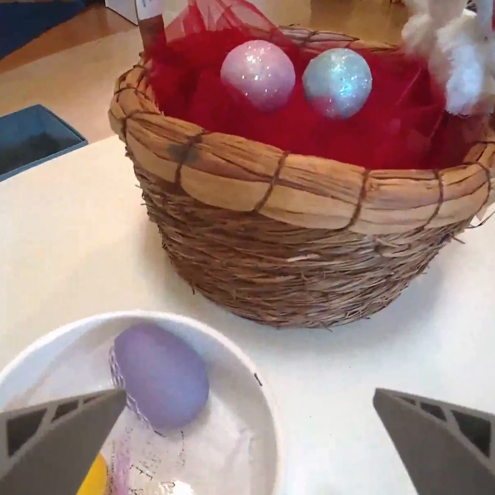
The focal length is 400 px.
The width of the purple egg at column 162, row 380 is 3.8 cm.
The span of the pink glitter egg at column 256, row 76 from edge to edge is 3.9 cm.
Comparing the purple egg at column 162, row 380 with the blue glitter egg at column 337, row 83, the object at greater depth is the blue glitter egg.
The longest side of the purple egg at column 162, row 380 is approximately 5.5 cm.
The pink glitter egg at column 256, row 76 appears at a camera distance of 20.1 cm.
